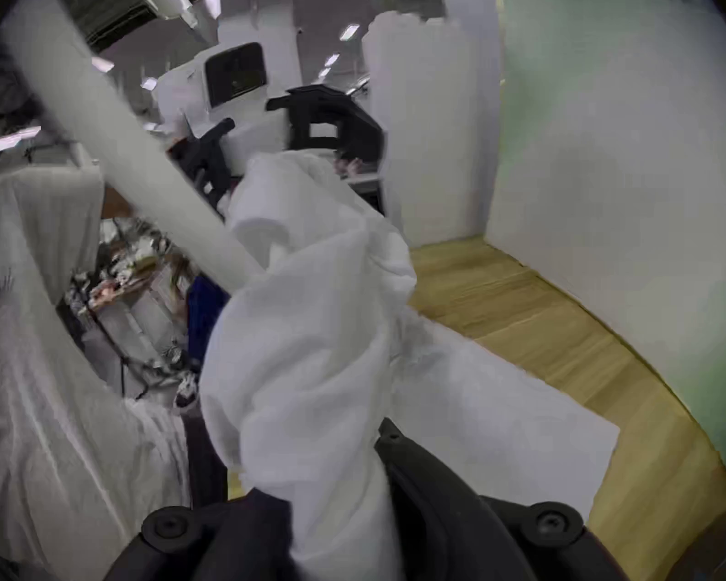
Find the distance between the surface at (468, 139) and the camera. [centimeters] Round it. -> The camera is 62 centimeters from the surface at (468, 139).
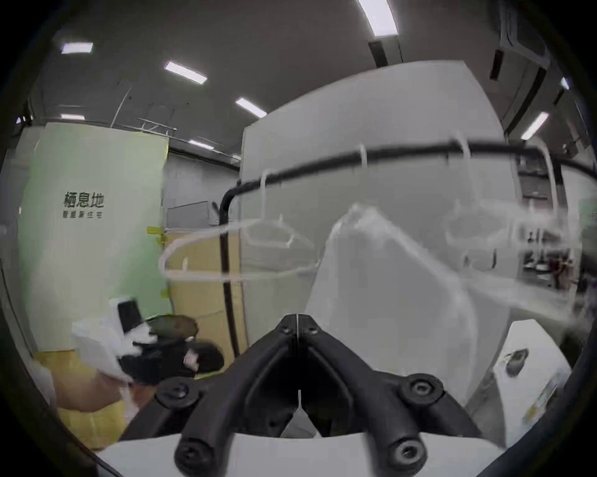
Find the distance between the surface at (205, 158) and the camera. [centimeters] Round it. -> The camera is 437 centimeters from the surface at (205, 158).
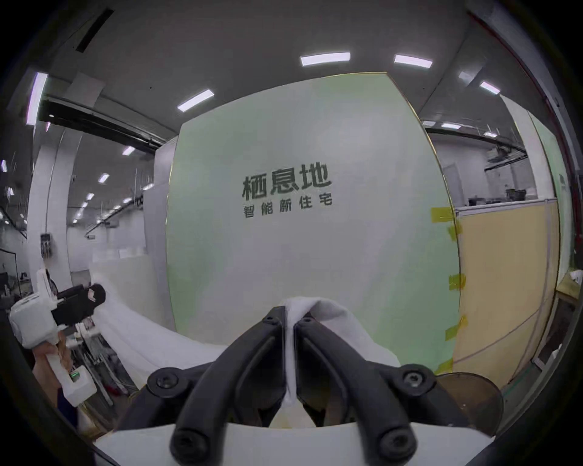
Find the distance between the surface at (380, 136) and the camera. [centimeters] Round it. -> The camera is 50 centimeters from the surface at (380, 136).
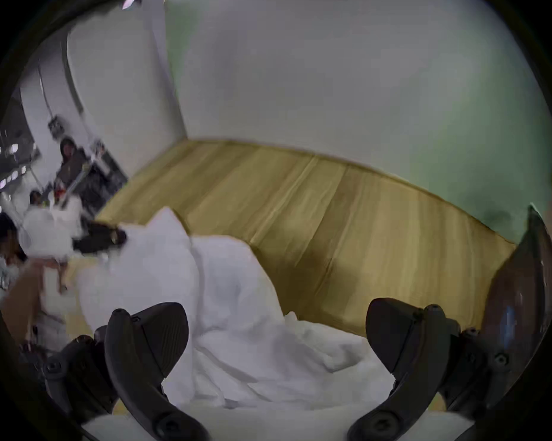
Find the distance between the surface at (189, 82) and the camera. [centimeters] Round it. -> The camera is 35 centimeters from the surface at (189, 82).
